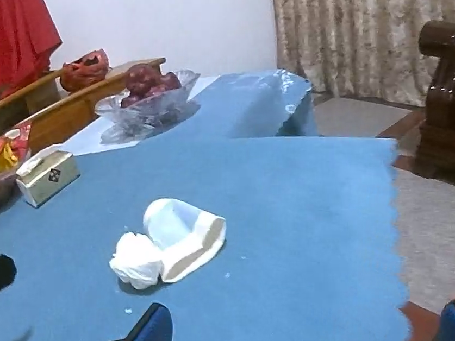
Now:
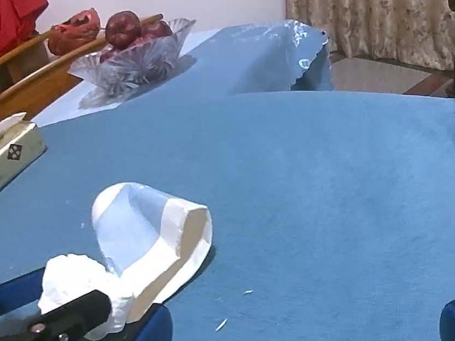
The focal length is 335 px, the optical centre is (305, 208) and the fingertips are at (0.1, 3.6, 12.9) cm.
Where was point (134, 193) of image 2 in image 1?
[177, 206]
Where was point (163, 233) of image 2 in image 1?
[195, 231]
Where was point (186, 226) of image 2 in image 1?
[210, 229]
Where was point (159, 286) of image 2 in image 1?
[188, 261]
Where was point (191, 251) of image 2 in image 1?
[211, 244]
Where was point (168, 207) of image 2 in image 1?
[201, 216]
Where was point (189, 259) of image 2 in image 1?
[209, 249]
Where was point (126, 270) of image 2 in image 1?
[167, 248]
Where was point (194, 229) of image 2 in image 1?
[215, 231]
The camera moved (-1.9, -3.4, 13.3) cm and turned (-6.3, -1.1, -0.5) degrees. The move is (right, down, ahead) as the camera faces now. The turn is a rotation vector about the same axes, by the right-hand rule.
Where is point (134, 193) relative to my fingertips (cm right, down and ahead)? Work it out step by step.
In image 1: (177, 206)
Lens distortion: too large to triangulate
Estimated depth ~ 19.5 cm
Right of the camera ~ -11.0 cm
Down from the camera ~ -1.0 cm
From the fingertips = (right, down, depth) - fingertips = (-11.0, -1.0, 19.5) - (0.1, 3.6, 12.9) = (-11.1, -4.6, 6.6) cm
Between the fingers? no
